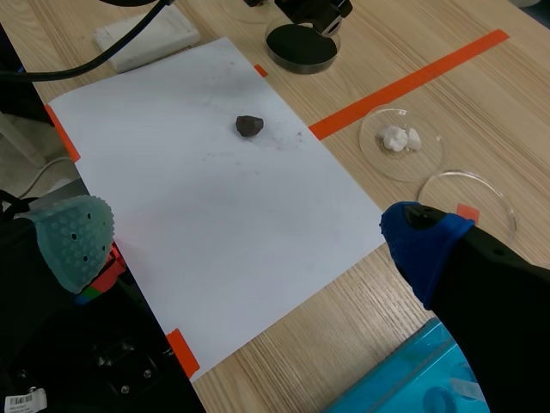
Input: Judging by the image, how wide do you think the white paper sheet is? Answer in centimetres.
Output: 21 cm
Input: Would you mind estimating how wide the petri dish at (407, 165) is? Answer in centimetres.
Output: 9 cm
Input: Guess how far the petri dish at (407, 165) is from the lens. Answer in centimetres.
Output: 34 cm
